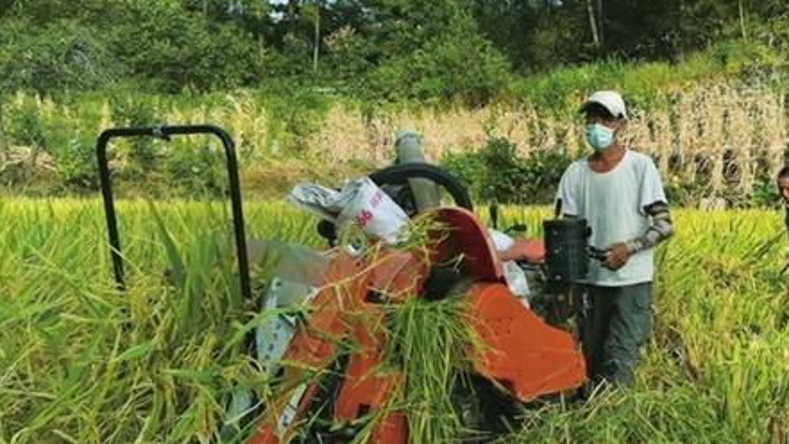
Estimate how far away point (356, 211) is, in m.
2.281
